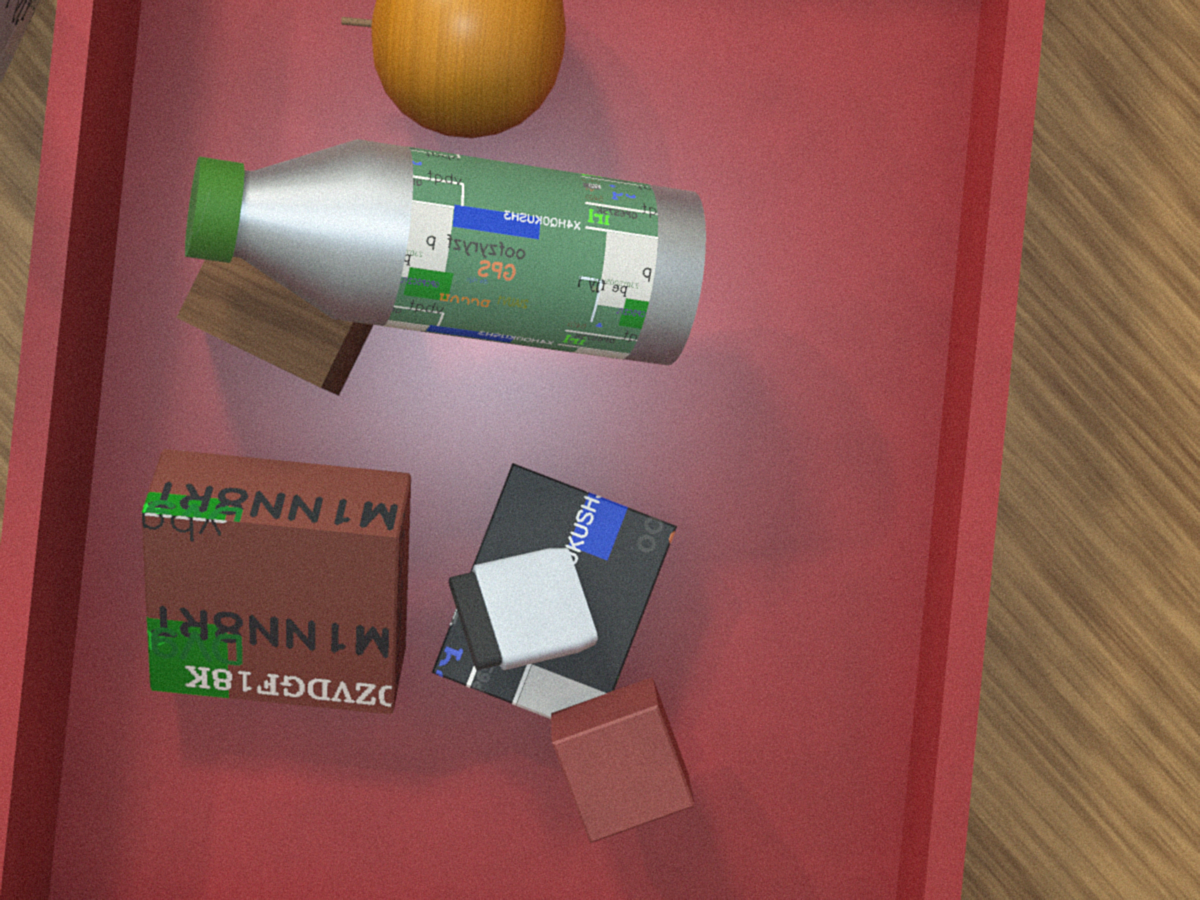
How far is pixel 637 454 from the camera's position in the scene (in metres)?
0.862

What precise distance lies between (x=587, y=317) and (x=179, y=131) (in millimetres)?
175

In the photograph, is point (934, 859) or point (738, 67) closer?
point (934, 859)

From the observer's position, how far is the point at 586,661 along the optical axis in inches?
32.69

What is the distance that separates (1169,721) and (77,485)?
14.41 inches

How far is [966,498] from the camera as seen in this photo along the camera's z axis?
2.589ft

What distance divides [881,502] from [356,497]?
178 millimetres

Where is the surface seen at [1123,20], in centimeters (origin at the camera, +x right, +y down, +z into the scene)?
(17.4, -14.3, 86.8)

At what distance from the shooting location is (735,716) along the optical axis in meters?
0.860

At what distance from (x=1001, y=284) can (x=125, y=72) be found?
11.56 inches

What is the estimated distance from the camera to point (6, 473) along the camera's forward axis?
0.867 meters

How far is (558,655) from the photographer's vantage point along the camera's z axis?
2.667ft

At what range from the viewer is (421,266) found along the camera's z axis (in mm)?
762

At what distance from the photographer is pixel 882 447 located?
86.2 cm

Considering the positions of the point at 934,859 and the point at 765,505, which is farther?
the point at 765,505

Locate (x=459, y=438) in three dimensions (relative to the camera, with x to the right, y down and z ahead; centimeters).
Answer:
(-4.7, -0.4, 86.3)
